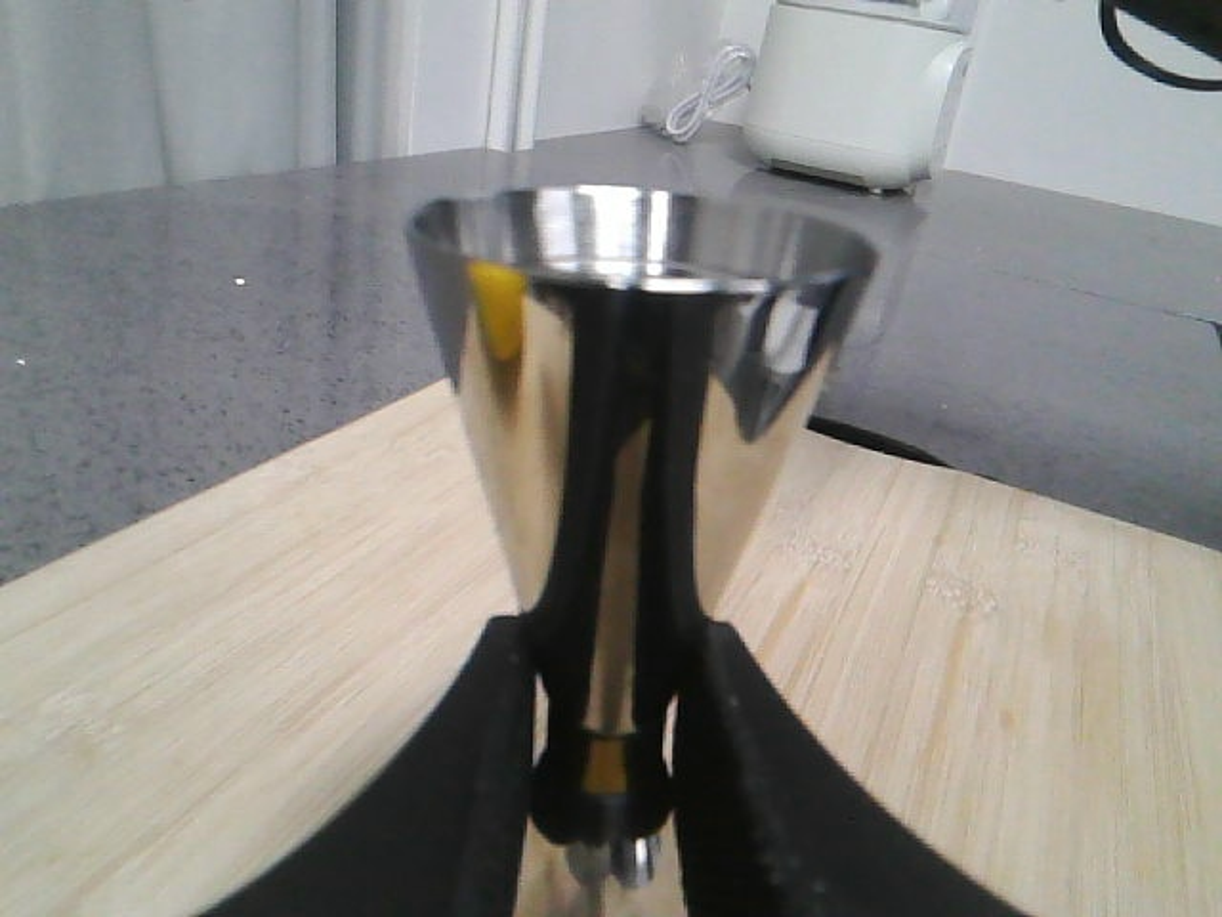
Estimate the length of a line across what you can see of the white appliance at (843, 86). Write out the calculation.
True size ≈ 19.5 cm
Edge pixels: (759, 67), (949, 110)
Size in pixels = √((949 - 759)² + (110 - 67)²) = 195 px
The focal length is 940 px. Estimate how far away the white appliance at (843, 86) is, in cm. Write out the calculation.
Depth = focal length · true size / size in pixels = 940 · 19.5 / 195 = 94.0 cm
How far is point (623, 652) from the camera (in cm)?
9.5
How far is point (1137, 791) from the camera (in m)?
0.20
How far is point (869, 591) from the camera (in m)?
0.26
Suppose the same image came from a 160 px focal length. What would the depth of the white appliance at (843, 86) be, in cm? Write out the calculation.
Depth = focal length · true size / size in pixels = 160 · 19.5 / 195 = 16.0 cm
